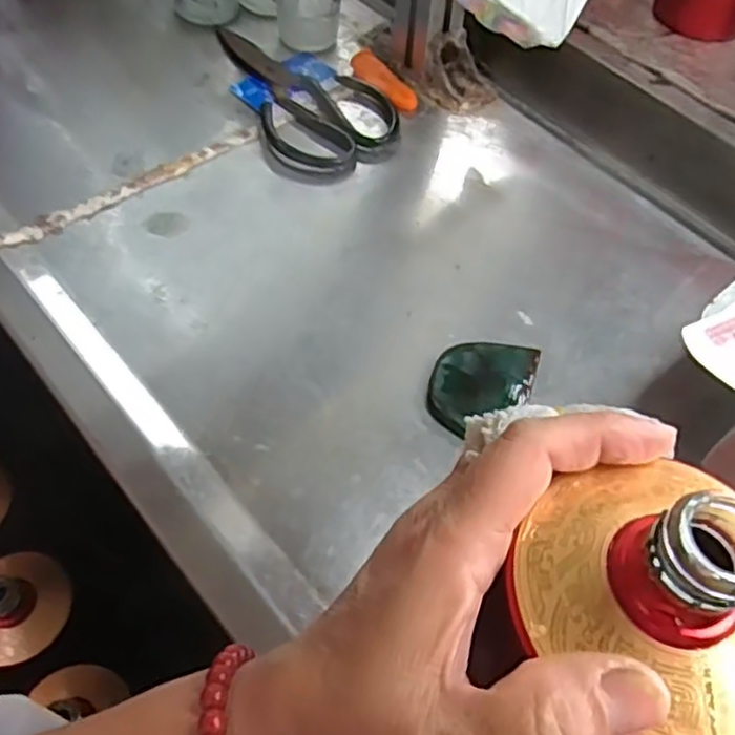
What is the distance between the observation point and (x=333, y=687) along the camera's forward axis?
0.192 m

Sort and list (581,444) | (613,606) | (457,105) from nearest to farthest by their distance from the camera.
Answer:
(613,606) → (581,444) → (457,105)

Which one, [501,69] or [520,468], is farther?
[501,69]

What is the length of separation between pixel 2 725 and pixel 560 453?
234 millimetres

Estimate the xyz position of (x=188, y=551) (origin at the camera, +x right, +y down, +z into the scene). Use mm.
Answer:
(-91, 94, 371)

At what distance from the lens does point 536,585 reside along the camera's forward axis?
0.632ft

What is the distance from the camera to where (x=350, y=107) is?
0.594m

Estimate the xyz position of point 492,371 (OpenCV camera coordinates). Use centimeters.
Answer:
(7.6, 0.2, 44.1)

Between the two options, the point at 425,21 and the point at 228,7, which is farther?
the point at 228,7

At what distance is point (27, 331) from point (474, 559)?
0.354 meters

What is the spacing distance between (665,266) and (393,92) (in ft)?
0.841

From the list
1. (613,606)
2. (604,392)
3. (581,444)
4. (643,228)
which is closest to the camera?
(613,606)

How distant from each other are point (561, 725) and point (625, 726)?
17mm

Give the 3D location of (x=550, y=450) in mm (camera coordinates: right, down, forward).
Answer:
(51, 23, 204)

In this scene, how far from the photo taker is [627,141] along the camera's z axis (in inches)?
23.70

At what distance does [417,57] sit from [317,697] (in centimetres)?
53.8

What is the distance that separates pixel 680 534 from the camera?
0.168 meters

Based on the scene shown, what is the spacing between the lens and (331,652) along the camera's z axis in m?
0.201

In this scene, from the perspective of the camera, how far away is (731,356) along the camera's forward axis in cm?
37.7

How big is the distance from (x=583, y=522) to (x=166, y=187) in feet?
1.397

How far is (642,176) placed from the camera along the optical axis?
1.958 feet

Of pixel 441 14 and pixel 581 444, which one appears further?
pixel 441 14

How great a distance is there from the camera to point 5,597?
498 mm
